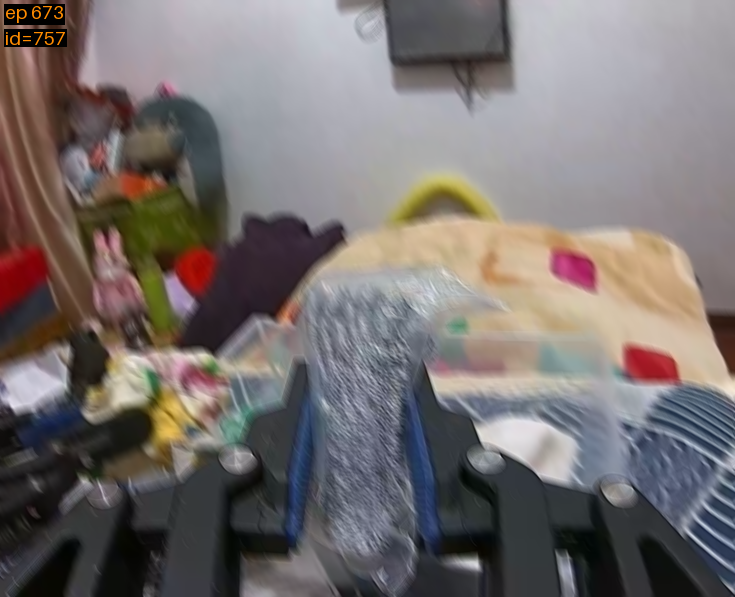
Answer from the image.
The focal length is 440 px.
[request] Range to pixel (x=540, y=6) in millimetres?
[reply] That's 1112 millimetres.
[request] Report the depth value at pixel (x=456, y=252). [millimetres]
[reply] Maybe 748 millimetres.
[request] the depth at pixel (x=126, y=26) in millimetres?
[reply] About 1532 millimetres from the camera.
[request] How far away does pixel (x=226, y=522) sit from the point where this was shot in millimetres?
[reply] Estimated at 62 millimetres.
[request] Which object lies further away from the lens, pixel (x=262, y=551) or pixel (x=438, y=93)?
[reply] Pixel (x=438, y=93), by depth.
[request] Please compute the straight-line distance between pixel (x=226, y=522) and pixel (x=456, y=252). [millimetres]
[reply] Estimated: 717 millimetres.
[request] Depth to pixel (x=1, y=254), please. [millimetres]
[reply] 1305 millimetres, roughly.
